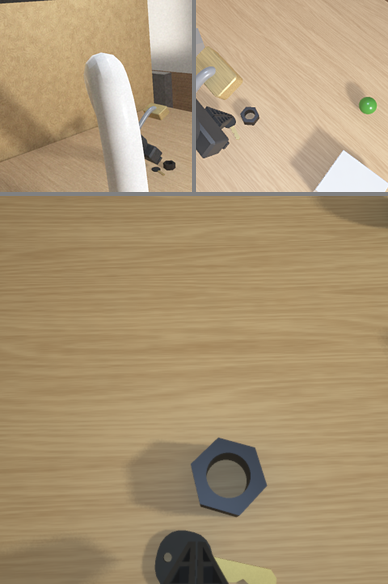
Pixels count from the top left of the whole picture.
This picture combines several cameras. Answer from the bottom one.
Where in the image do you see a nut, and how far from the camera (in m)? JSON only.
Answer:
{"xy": [241, 459], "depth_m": 0.162}

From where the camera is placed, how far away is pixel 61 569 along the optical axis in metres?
0.158

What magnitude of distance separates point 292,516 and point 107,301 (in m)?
0.168

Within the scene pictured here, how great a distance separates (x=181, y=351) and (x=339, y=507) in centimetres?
12.1

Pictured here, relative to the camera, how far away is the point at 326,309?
21.2cm

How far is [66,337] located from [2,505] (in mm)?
98

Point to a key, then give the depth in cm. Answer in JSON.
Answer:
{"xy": [227, 566], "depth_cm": 15.3}

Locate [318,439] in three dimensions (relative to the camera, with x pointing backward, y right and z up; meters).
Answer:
(-0.178, 0.067, -0.027)

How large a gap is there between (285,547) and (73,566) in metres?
0.100

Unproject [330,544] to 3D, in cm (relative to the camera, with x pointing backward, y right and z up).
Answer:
(-15.8, 6.6, -7.4)

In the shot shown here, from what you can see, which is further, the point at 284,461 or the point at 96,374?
the point at 96,374

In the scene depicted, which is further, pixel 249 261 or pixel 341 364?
pixel 249 261

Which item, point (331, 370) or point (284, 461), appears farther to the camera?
point (331, 370)

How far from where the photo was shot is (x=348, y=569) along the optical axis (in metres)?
0.153

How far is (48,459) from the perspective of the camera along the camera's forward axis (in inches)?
7.04

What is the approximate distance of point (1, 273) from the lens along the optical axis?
0.230 meters

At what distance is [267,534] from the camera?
160mm

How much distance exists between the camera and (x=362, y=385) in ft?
0.622

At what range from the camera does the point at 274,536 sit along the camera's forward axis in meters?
0.160
